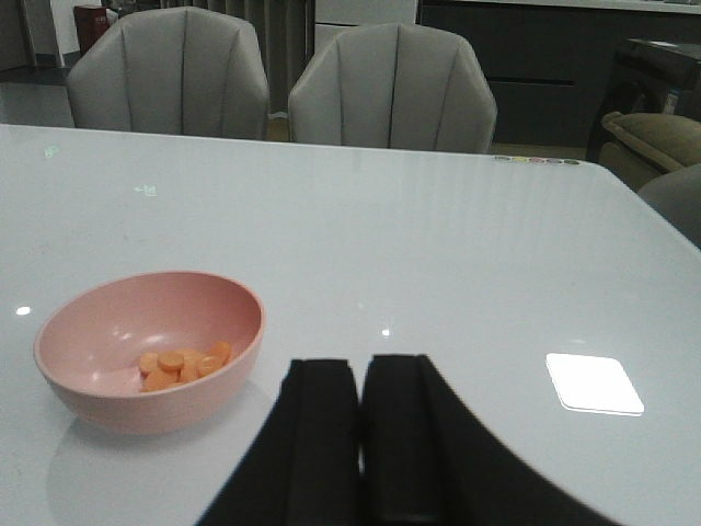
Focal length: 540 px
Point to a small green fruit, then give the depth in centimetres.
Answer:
I'd need a view that shows the small green fruit, and this one doesn't.
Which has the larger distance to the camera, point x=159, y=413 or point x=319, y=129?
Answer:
Point x=319, y=129.
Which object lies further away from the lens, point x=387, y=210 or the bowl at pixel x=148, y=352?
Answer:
Point x=387, y=210.
